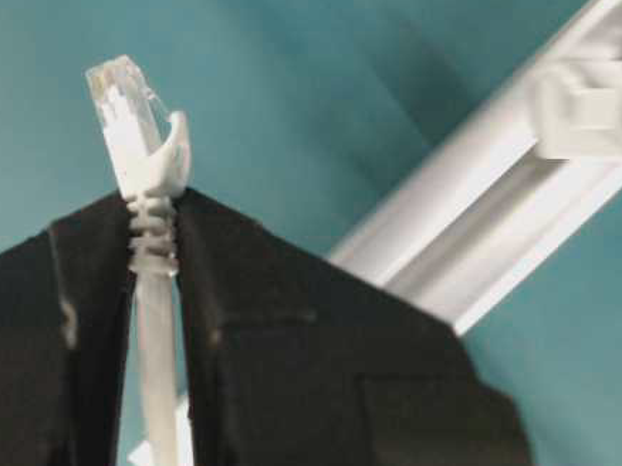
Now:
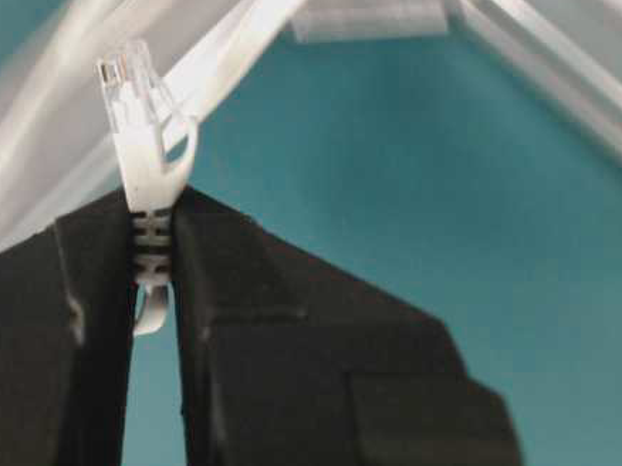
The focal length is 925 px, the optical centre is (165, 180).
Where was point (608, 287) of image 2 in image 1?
out of view
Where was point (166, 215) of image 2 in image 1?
on the gripper
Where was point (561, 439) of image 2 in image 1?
out of view
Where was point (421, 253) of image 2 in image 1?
out of view
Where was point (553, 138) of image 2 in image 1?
out of view
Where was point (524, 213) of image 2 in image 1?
out of view
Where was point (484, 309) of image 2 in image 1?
out of view
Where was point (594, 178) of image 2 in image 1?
out of view
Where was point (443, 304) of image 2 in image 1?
out of view
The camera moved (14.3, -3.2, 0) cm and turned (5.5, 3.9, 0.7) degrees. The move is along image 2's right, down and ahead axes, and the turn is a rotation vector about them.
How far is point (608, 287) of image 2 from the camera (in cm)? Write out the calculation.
In image 1: out of view, so can't triangulate
Depth ≈ 21.7 cm
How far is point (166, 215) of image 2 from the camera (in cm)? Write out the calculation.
In image 1: it moves with the camera, so can't triangulate
Depth ≈ 13.9 cm
